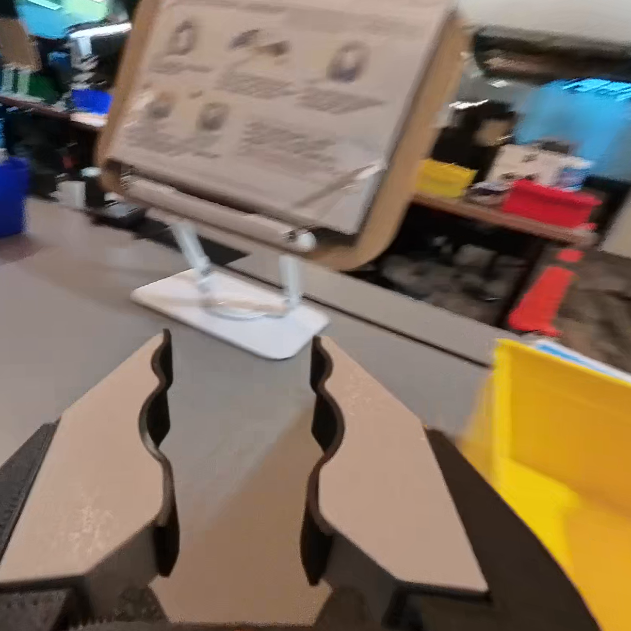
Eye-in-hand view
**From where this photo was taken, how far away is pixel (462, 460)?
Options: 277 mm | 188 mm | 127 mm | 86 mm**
86 mm

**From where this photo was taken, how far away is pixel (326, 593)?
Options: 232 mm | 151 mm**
232 mm

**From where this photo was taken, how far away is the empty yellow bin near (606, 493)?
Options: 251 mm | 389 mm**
389 mm

